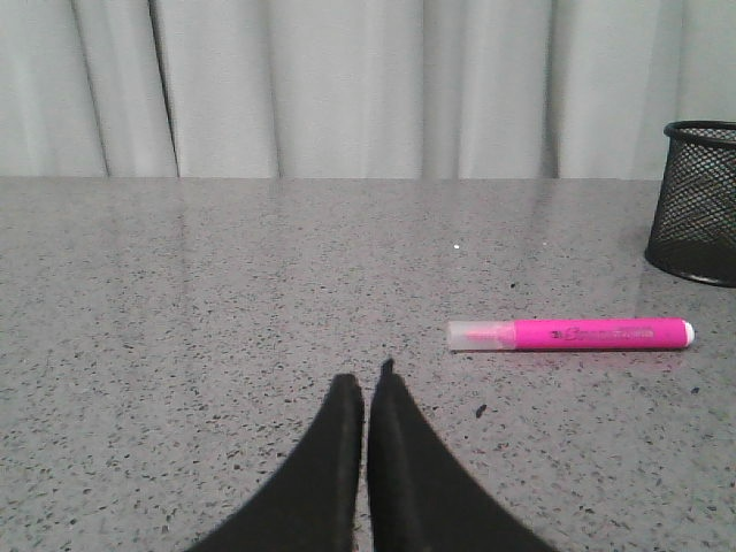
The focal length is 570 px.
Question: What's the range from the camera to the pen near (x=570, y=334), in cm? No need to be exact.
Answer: It's roughly 30 centimeters from the lens.

